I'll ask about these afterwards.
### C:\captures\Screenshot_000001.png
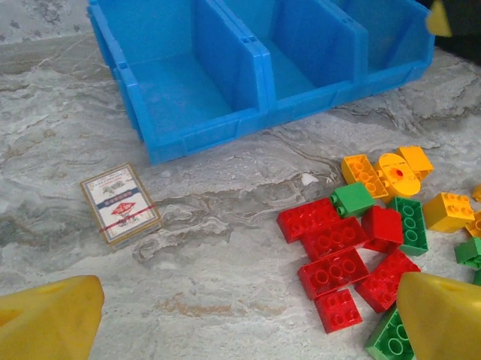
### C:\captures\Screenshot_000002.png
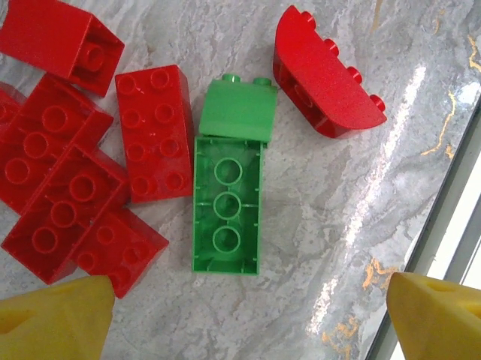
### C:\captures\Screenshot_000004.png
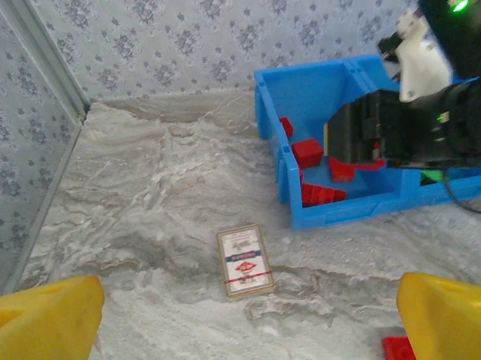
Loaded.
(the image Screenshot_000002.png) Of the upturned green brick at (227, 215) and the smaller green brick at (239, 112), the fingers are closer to the upturned green brick.
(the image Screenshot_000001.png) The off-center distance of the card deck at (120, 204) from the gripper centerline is 13.6 centimetres left.
